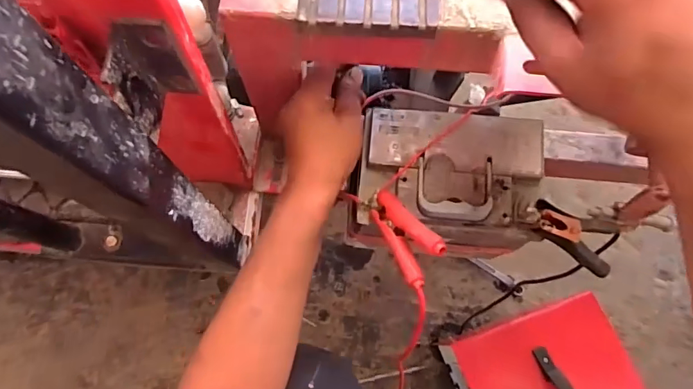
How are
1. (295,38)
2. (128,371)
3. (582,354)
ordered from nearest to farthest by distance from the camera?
(295,38)
(582,354)
(128,371)

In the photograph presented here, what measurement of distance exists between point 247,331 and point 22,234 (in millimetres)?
270

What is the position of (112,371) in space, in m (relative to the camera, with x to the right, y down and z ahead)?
(-0.415, 0.314, 0.790)

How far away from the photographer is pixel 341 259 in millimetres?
873

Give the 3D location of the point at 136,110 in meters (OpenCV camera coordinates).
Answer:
(-0.135, -0.053, 0.296)

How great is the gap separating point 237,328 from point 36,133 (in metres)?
0.260

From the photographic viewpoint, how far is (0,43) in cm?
14.4

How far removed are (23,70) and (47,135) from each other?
0.025 metres

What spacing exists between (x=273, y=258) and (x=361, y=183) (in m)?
0.126

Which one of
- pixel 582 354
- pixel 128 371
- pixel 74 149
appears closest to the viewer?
pixel 74 149

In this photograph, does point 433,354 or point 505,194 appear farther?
point 433,354

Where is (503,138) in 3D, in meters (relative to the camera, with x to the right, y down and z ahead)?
(0.155, -0.054, 0.482)

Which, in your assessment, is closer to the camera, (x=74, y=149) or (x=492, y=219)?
(x=74, y=149)

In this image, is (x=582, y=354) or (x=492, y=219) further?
(x=582, y=354)

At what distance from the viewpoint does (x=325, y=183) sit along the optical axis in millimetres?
426

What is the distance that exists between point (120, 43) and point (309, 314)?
2.120 ft

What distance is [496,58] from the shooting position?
1.232ft

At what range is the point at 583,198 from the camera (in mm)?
886

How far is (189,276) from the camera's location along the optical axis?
0.854 meters

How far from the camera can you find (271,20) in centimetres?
37.0

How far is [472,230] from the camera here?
46.3 centimetres

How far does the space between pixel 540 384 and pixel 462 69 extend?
499mm

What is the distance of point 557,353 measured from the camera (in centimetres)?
68.0
